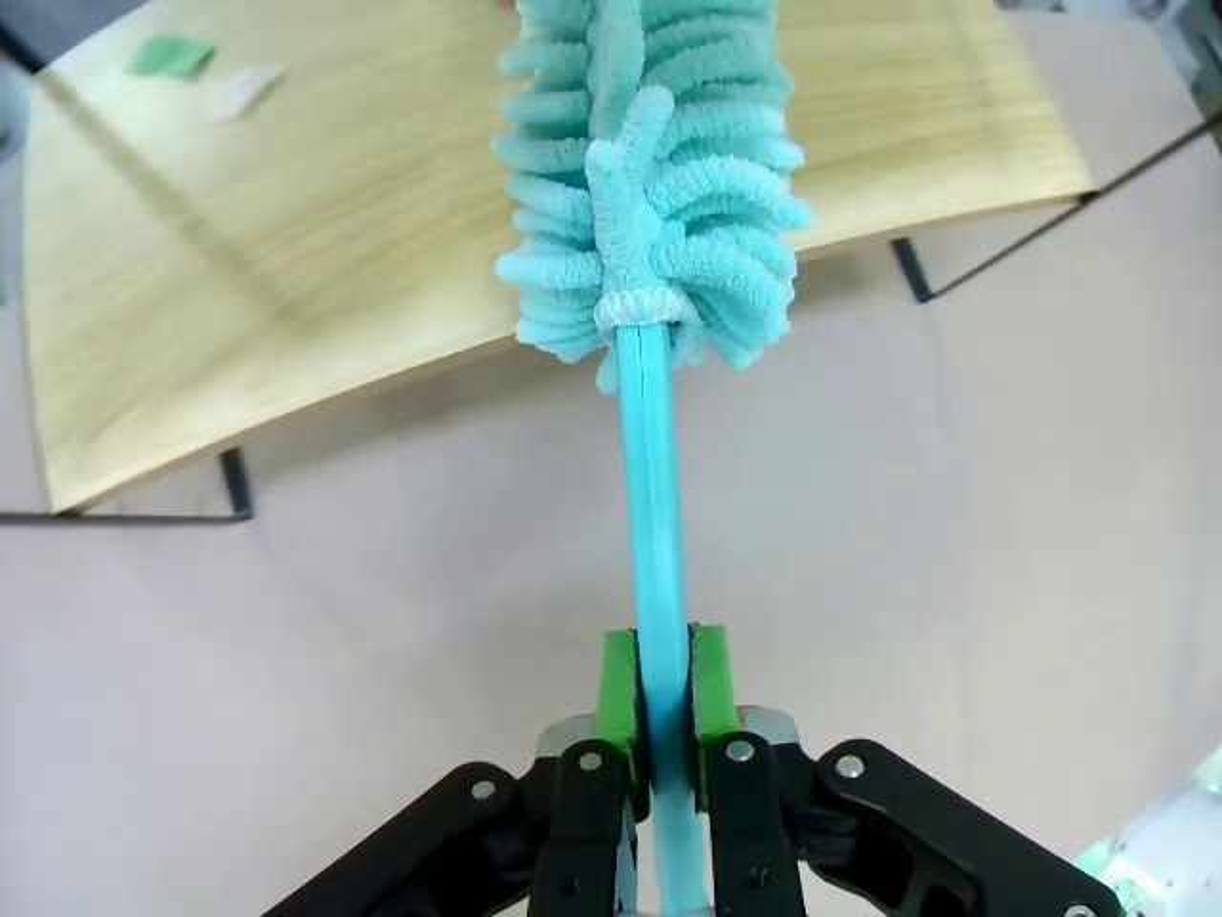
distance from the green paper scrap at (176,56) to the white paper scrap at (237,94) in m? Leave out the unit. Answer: 0.043
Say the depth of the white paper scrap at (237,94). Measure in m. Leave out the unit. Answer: 0.189
